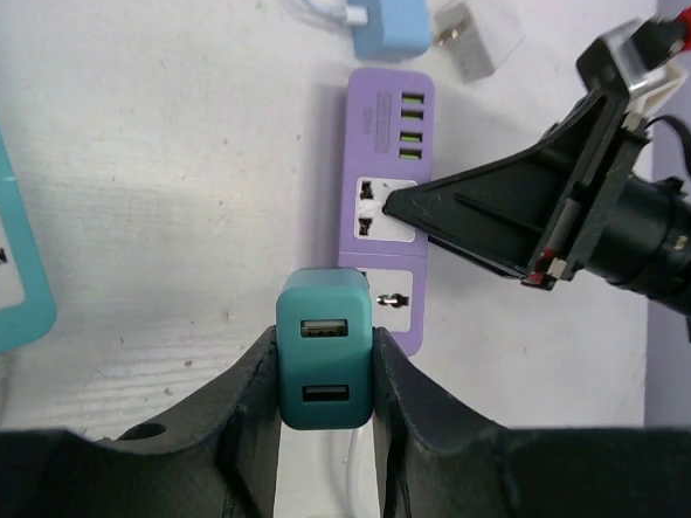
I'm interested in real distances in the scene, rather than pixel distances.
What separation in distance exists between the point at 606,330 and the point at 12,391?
550mm

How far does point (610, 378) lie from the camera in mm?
528

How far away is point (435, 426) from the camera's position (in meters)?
0.074

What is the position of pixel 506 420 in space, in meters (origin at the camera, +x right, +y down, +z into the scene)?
(0.142, 0.142, 0.394)

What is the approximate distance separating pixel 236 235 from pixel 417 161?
0.106 metres

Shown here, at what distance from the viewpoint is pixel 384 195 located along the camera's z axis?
0.251 m

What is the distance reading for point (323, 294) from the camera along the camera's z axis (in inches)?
4.68

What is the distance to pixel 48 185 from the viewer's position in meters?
0.186

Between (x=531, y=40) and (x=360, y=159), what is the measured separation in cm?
26.6

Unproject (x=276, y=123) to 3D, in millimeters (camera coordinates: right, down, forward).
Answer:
(-38, -74, 249)

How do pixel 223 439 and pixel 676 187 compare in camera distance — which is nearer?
pixel 223 439

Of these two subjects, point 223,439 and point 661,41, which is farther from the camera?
point 661,41

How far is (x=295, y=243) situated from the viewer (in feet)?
0.844

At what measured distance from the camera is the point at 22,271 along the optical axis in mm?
156

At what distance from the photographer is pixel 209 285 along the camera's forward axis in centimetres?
22.8

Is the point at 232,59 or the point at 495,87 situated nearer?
the point at 232,59

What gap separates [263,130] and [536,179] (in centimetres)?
14.5
